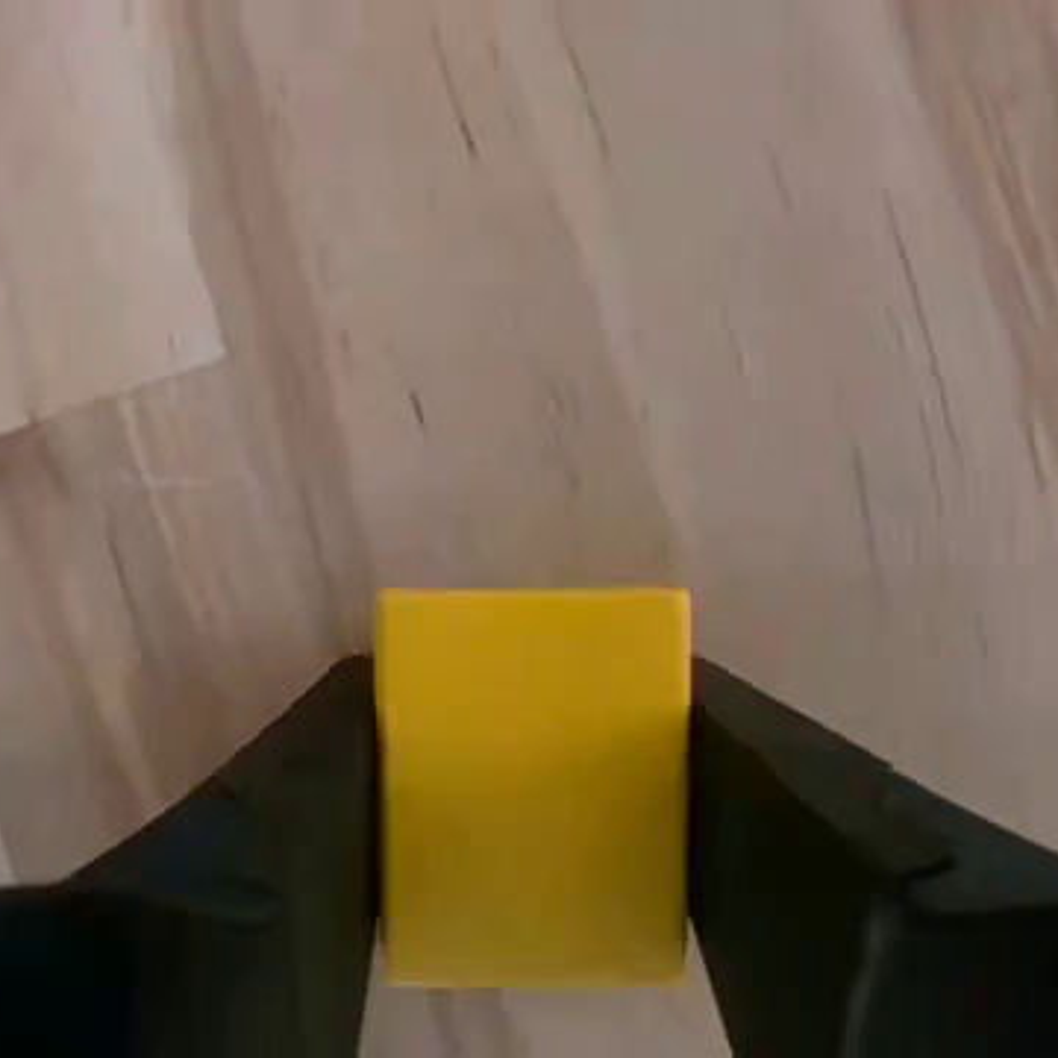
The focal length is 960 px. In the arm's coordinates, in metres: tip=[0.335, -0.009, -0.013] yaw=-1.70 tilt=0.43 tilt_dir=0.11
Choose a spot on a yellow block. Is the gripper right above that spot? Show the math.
Yellow block: at (533, 780)
Going straight down, the gripper lands at: (536, 693)
Gap right in the image ≈ 0.000 m
Gap up in the image ≈ -0.006 m
Image right, in the arm's axes = (cos(yaw), sin(yaw)) = (cos(-1.70), sin(-1.70)) = (-0.129, -0.992)
Image up, in the arm's axes = (-sin(yaw), cos(yaw)) = (0.992, -0.129)
Move = gap right · image right + gap up · image up = 0.000 · (-0.129, -0.992) + (-0.006) · (0.992, -0.129) = (-0.006, 0.001) m
Goal = tip + move = (0.335, -0.009) + (-0.006, 0.001) = (0.329, -0.008) m
Distance to move = √((-0.006)² + 0.001²) = 0.006 m
Lined up (within 0.02 m)? 0.006 < 0.02, so yes
